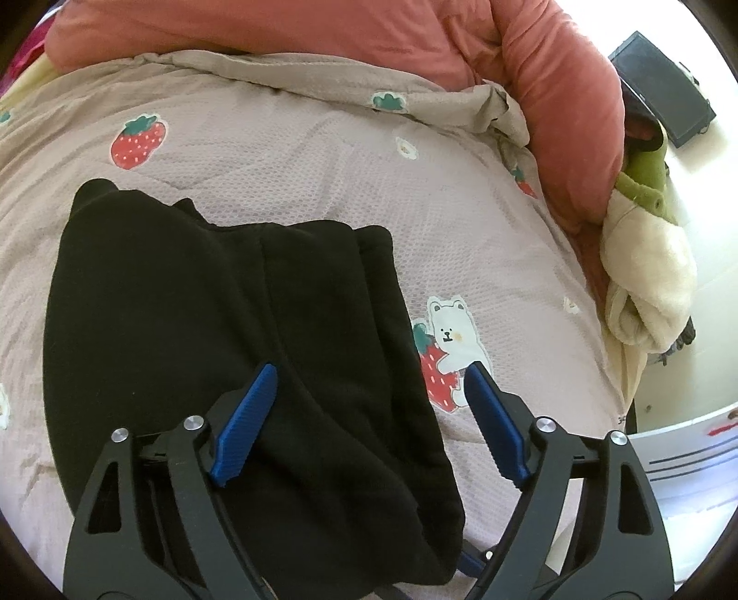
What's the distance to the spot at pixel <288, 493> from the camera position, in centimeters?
11.1 cm.

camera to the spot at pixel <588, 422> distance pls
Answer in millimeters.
251 mm.

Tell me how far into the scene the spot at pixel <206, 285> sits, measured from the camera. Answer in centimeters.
13.8 cm.

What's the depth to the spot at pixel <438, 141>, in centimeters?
32.0 cm.

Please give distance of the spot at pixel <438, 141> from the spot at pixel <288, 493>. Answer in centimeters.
38.3 cm.

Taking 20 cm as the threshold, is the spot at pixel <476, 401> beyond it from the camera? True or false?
False.

